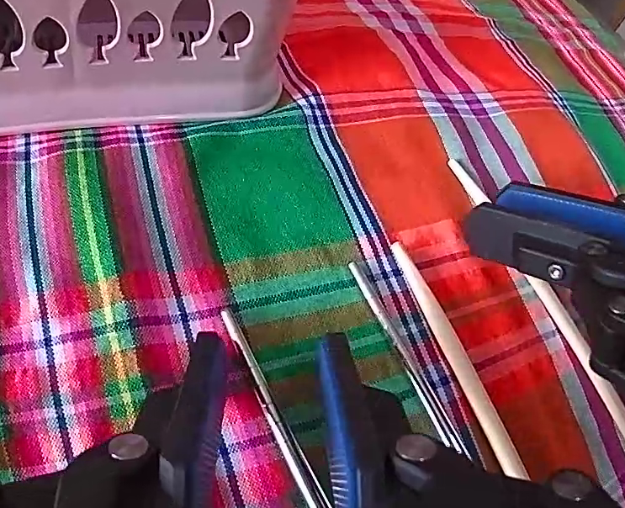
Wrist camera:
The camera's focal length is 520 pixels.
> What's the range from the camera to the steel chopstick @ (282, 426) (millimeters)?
126
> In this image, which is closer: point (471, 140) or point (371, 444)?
point (371, 444)
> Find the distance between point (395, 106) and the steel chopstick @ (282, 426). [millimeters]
130
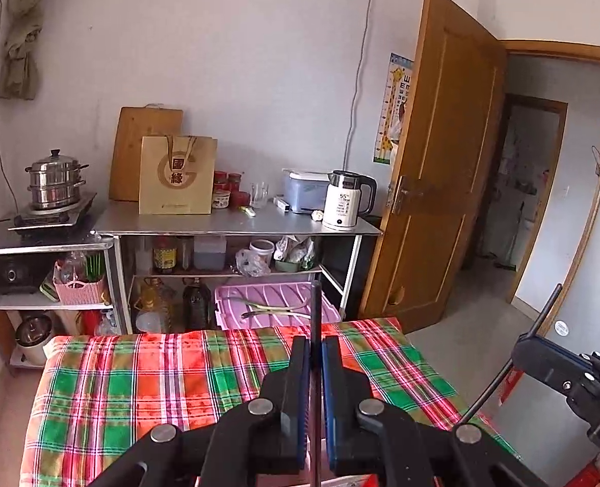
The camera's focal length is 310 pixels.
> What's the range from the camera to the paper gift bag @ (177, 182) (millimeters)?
1194
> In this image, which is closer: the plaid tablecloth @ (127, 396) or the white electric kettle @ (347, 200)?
plaid tablecloth
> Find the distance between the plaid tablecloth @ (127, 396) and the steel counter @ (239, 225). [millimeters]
881
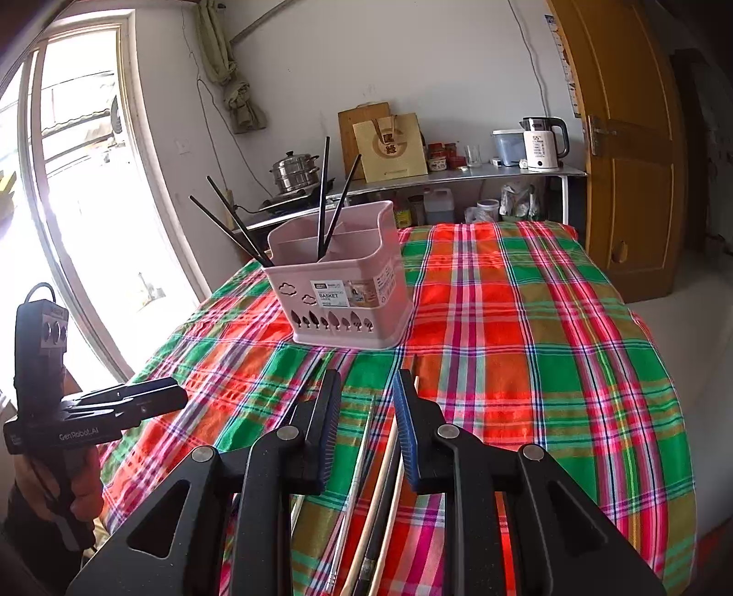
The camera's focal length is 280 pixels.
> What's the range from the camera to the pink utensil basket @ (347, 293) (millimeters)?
288
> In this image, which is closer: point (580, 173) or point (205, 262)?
point (580, 173)
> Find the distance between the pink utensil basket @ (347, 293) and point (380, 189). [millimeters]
1001
